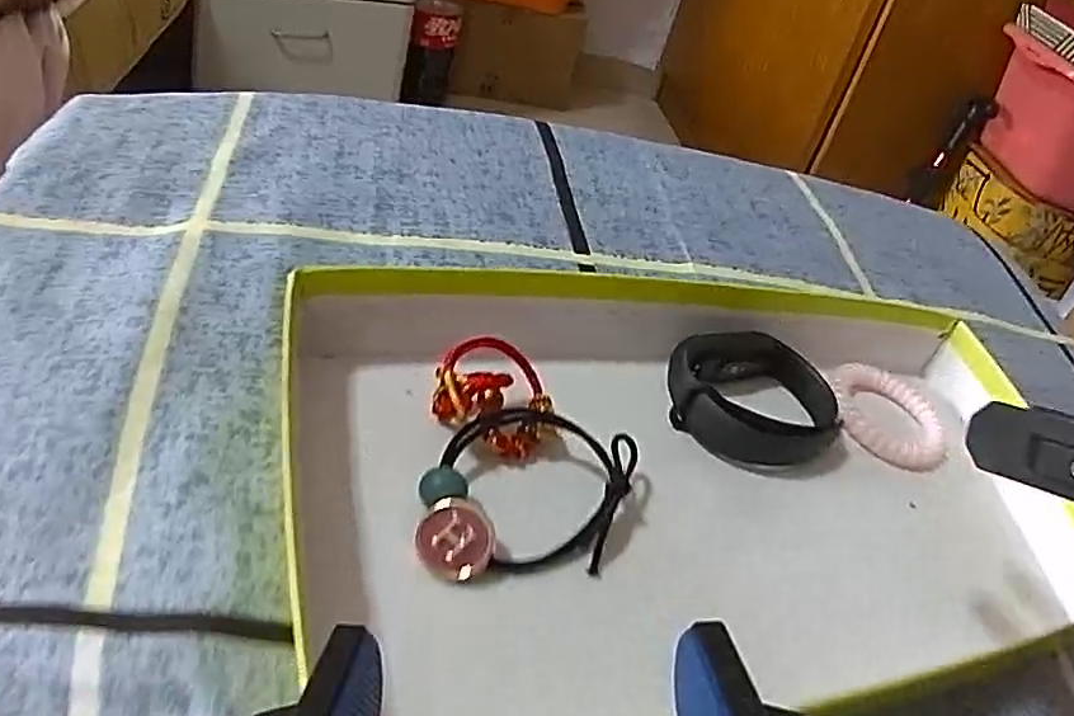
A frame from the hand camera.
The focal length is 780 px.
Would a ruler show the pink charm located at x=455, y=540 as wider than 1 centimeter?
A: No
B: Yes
B
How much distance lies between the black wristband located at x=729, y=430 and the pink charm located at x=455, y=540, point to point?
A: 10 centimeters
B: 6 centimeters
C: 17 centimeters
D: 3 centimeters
A
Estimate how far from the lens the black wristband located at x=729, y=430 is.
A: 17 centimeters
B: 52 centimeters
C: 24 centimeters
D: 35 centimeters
C
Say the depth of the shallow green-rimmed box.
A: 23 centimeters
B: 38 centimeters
A
